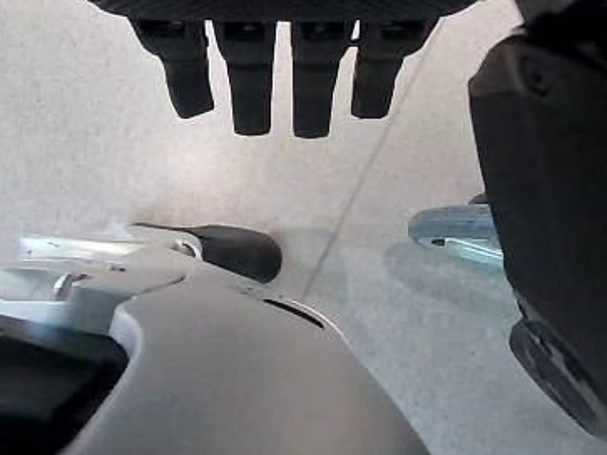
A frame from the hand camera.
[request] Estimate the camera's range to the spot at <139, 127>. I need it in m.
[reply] 0.56m
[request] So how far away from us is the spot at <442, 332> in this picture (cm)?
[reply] 59cm
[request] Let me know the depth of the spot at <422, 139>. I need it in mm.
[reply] 589mm
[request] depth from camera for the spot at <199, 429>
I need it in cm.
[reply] 8cm
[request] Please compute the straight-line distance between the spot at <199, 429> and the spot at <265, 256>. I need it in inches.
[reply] 18in
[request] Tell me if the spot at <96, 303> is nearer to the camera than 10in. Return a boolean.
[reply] true
